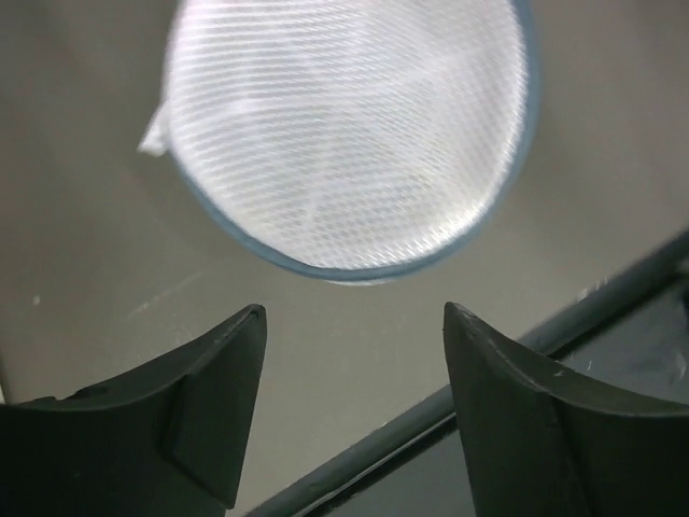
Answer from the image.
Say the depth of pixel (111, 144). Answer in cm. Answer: 27.6 cm
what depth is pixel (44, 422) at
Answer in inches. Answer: 1.8 in
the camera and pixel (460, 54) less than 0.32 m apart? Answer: Yes
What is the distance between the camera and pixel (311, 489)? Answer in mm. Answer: 347 mm
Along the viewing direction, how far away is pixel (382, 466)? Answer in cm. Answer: 35.3 cm
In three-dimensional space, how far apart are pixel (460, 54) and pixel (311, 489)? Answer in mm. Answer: 335 mm
